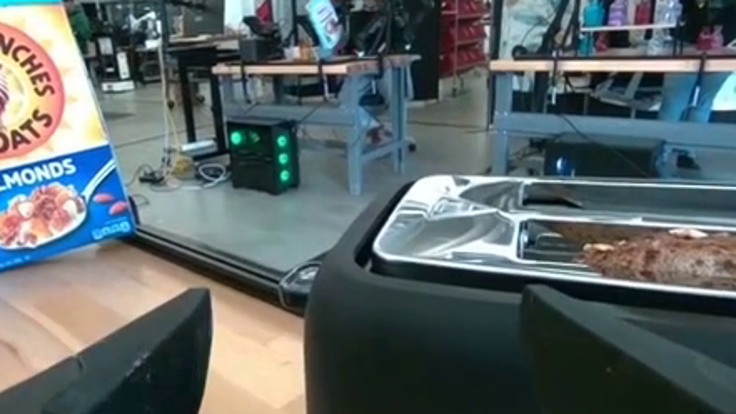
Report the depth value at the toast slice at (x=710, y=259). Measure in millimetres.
It's 156 millimetres away.

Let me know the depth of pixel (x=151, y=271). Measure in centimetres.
Maybe 58.3 centimetres.

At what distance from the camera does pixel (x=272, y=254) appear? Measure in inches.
I'd say 111.0 inches.

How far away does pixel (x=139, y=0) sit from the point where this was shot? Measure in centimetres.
Roughly 451.7 centimetres from the viewpoint.

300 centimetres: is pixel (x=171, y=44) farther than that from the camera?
yes

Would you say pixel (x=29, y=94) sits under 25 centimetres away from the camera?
no

